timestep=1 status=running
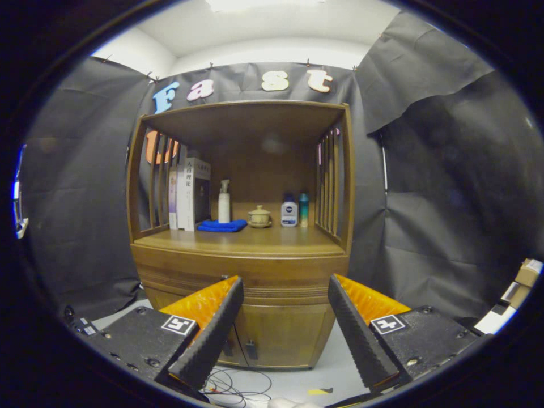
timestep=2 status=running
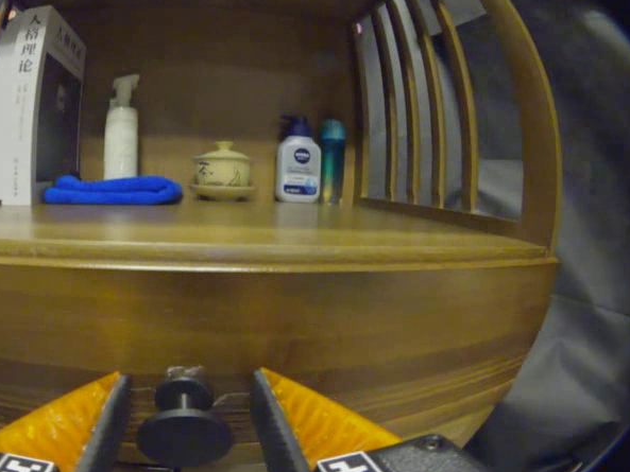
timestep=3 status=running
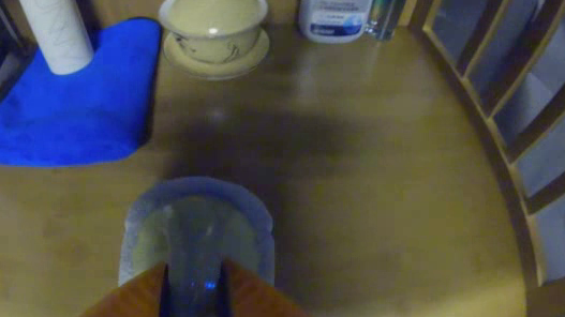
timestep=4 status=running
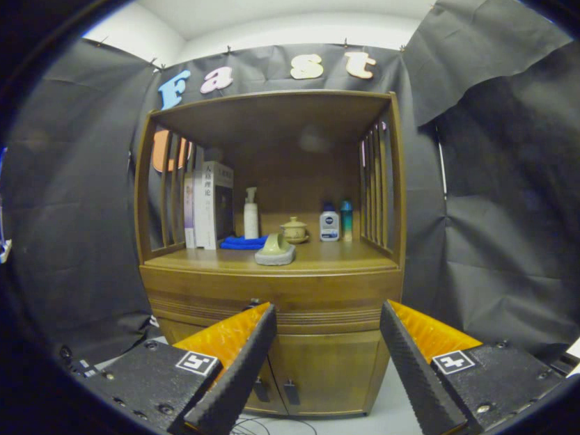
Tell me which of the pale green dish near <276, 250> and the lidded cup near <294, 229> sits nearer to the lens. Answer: Looks like the pale green dish.
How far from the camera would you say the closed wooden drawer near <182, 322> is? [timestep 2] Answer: About 0.128 meters.
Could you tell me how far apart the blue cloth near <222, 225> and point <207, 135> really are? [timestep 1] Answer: approx 0.364 meters
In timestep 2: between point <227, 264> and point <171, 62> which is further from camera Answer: point <171, 62>
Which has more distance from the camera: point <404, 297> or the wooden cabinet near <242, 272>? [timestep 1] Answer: Probably point <404, 297>.
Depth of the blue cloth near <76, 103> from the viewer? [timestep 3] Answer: 0.217 meters.
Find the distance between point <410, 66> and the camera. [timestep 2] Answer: Its depth is about 0.380 meters.
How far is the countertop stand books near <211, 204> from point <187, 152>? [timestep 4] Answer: Close to 0.213 meters.
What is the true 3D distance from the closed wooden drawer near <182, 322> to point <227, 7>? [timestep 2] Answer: ~0.555 meters
